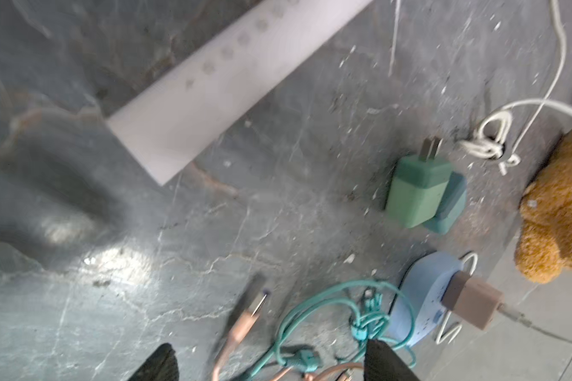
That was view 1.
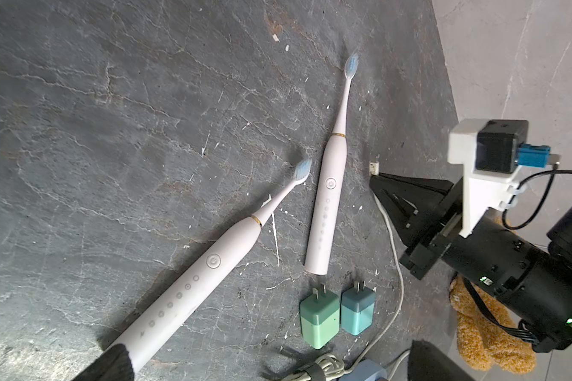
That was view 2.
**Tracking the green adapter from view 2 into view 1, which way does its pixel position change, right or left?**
right

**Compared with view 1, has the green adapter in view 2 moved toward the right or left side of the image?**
left

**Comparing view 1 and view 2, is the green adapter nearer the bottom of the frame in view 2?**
yes

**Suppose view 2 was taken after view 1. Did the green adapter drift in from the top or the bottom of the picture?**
the top

